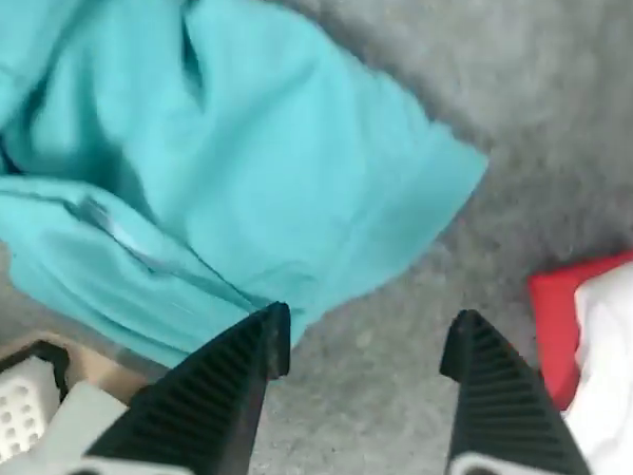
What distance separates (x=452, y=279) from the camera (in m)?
0.215

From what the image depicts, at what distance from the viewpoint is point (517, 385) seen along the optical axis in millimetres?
98

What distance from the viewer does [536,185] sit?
20.3 centimetres

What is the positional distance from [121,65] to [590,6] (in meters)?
0.176

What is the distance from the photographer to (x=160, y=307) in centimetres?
21.2

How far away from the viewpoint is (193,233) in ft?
0.657

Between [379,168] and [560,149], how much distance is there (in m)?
0.075

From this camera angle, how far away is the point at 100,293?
0.679 feet

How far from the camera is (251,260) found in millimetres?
207

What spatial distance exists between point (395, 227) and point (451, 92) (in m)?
0.058

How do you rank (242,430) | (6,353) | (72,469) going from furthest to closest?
(6,353) > (242,430) > (72,469)

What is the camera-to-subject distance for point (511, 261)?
214 mm

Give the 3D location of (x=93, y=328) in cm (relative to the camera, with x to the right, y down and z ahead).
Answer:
(-10.1, 4.1, 21.7)

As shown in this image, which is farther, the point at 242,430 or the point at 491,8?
the point at 491,8

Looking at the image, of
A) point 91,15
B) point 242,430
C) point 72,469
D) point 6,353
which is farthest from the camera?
point 6,353

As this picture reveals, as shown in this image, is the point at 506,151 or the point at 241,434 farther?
the point at 506,151

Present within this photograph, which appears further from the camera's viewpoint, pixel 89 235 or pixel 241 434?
pixel 89 235

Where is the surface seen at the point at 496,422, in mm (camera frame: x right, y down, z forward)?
(32, 33, 87)

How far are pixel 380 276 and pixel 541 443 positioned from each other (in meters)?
0.131

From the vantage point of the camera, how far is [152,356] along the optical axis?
224 millimetres

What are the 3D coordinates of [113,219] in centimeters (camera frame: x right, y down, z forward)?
(-8.2, -0.7, 19.4)

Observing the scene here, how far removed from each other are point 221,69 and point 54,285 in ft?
0.380
